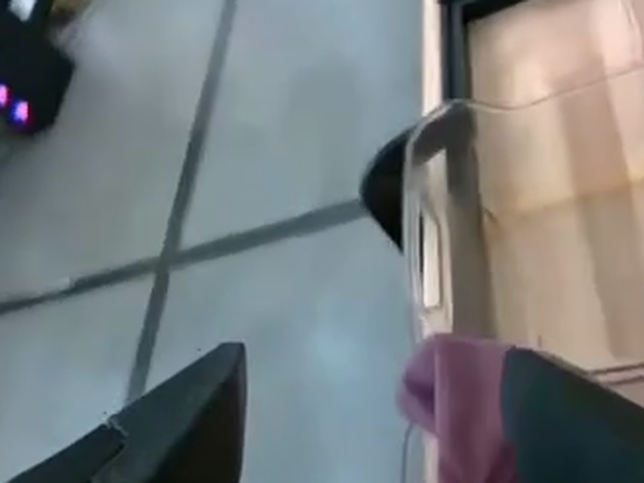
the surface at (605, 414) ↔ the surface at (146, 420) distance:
5.7 cm
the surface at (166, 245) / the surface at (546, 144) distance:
167.8 cm
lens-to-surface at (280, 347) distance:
152.7 cm
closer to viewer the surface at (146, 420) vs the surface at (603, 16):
The surface at (146, 420)
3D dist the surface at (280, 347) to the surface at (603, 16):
116.9 cm
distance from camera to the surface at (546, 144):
44.9 cm
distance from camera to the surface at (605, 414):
7.8 cm
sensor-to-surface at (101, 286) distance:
207.0 cm
